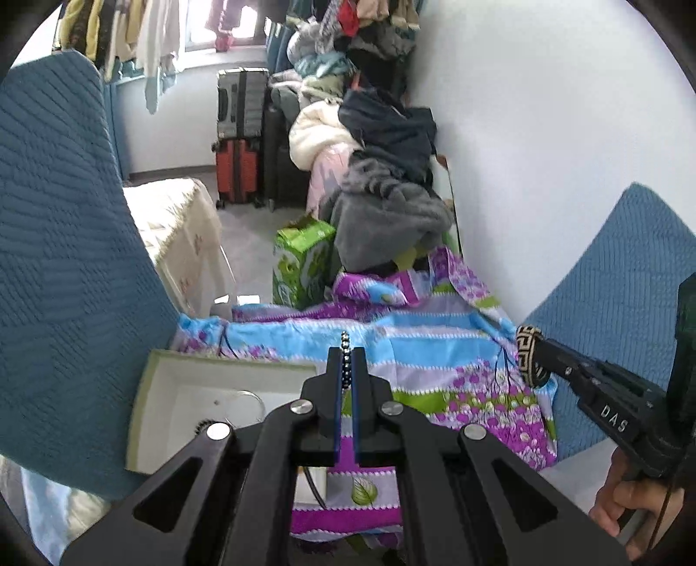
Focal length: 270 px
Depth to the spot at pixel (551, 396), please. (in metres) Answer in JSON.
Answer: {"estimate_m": 0.406}
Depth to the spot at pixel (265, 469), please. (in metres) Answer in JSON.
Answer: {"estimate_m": 0.049}
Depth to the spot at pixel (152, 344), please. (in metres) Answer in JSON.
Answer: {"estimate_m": 0.326}
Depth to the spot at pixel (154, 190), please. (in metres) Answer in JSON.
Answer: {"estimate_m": 0.518}
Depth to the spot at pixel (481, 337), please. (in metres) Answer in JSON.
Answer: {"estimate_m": 0.527}
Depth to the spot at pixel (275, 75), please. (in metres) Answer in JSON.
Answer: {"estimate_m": 1.201}
